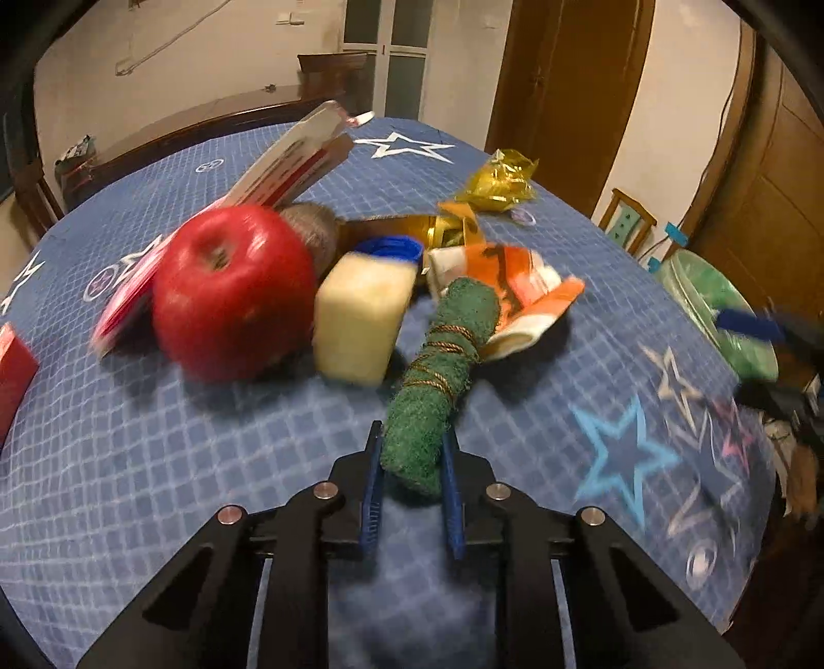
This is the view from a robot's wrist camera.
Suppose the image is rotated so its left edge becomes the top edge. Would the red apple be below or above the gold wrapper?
above
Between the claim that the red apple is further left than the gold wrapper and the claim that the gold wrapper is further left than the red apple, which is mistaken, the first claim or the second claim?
the second claim
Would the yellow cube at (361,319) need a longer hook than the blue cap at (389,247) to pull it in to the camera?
no
